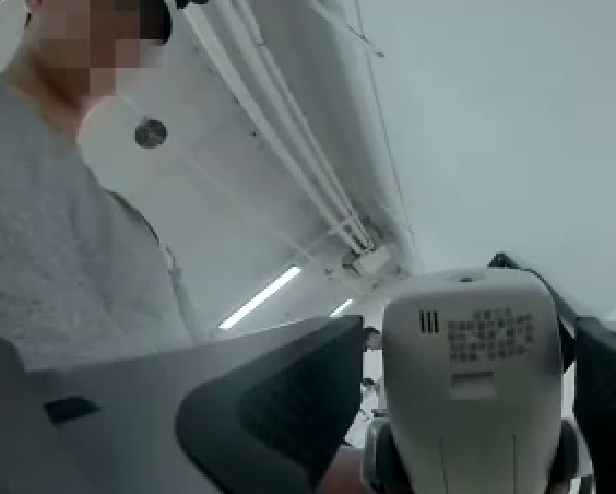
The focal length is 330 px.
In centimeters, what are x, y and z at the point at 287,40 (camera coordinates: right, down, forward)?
(-28.9, -166.0, 253.5)

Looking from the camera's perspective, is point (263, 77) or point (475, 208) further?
point (263, 77)

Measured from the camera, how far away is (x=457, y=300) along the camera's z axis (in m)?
0.087

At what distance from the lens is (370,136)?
2288 mm

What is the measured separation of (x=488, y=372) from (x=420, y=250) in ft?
11.968

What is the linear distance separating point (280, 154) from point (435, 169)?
134.2cm

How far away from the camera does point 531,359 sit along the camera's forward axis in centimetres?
7.8

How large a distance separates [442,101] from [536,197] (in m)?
0.488

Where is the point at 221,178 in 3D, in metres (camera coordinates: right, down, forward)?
(-0.976, -0.727, 3.879)

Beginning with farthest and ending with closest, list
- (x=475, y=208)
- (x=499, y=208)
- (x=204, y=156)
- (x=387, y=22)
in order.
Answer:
(x=204, y=156), (x=475, y=208), (x=499, y=208), (x=387, y=22)

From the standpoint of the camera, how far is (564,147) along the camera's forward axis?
1.999 ft

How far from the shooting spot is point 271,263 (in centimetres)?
503.7

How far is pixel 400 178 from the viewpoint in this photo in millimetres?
2302

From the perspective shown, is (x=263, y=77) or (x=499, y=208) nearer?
(x=499, y=208)

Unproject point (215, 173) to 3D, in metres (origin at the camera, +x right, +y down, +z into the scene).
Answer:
(-1.033, -0.755, 3.799)

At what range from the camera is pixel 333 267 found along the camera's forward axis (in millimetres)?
5502

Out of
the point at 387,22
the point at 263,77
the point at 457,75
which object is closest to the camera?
the point at 457,75

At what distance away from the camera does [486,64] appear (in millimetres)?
680

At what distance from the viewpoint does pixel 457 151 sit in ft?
3.920

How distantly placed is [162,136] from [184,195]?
1656mm

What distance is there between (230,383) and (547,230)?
1.215 meters

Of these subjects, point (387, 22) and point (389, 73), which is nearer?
point (387, 22)

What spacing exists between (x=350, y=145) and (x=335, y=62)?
1338 millimetres
